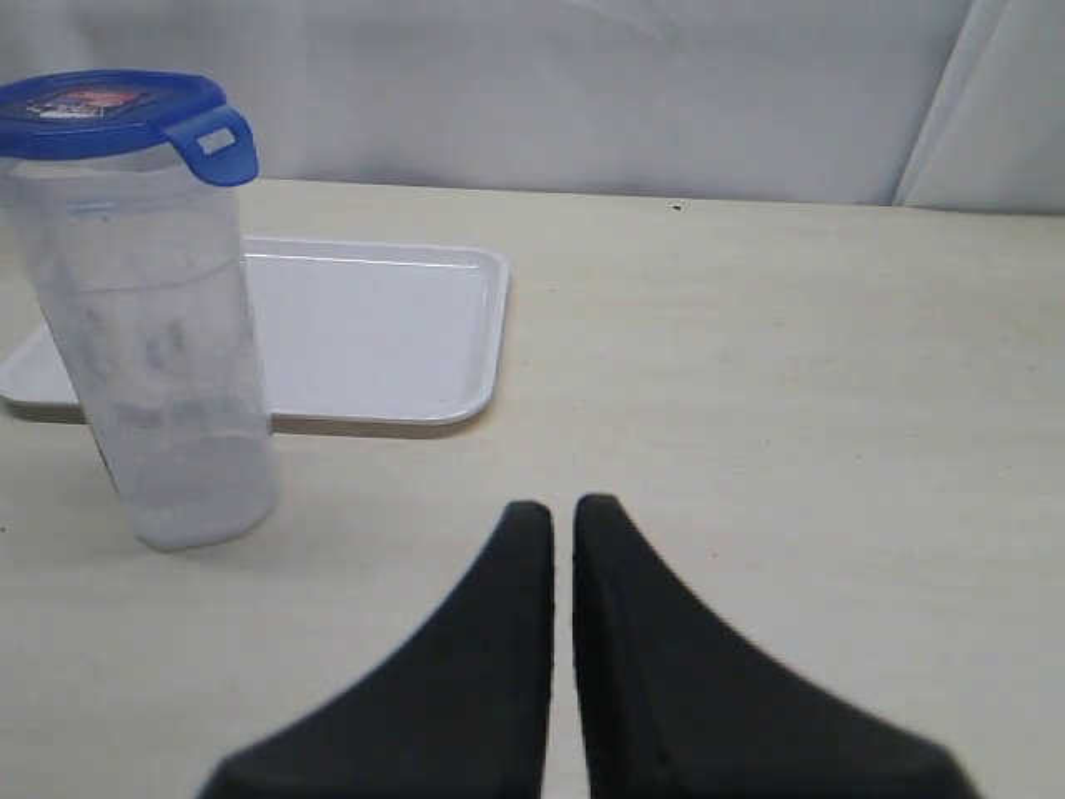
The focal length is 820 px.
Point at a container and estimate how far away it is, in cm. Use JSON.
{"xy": [158, 350], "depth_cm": 30.6}
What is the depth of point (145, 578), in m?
0.354
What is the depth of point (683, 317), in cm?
56.3
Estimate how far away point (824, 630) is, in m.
0.347
